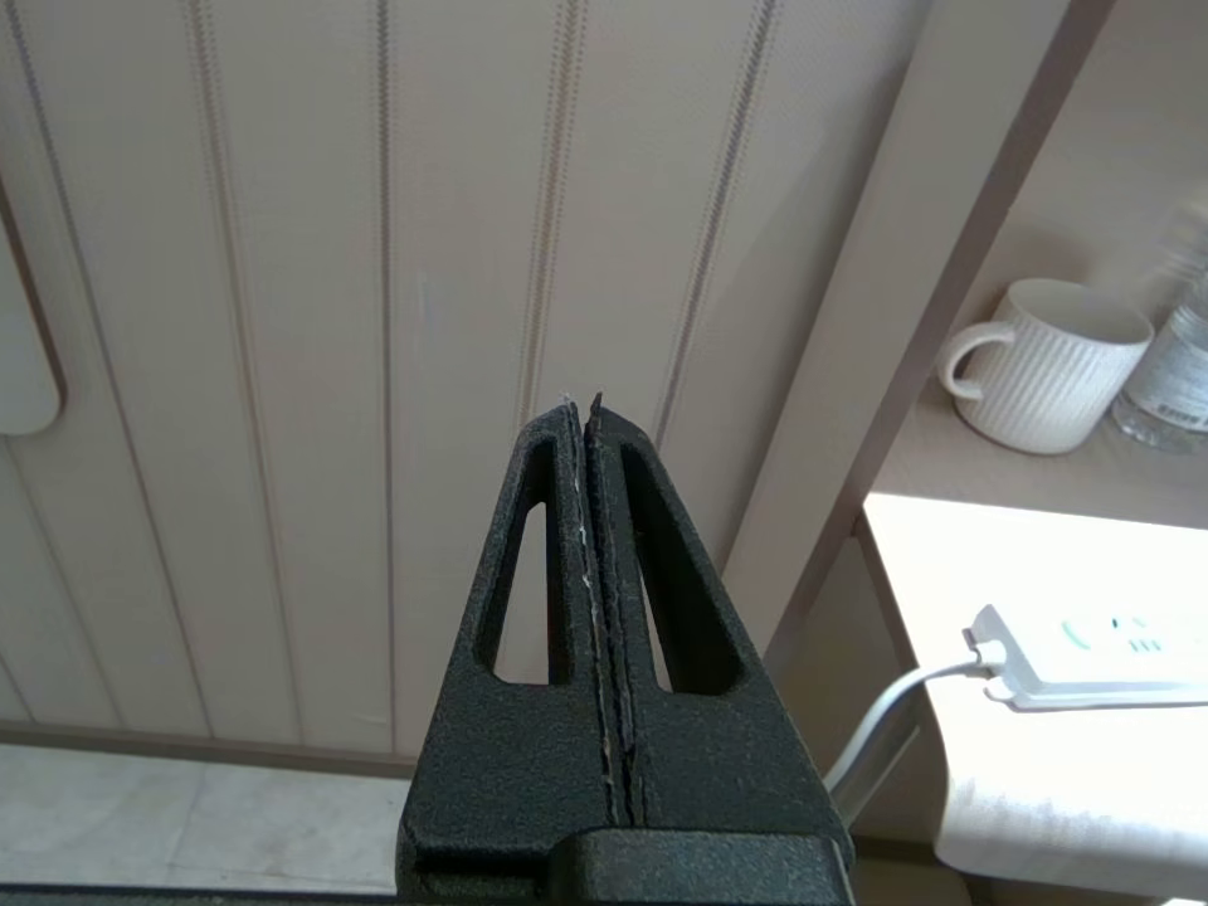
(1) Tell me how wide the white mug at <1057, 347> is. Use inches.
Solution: 3.8
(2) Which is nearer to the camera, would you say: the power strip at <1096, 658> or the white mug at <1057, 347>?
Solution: power strip
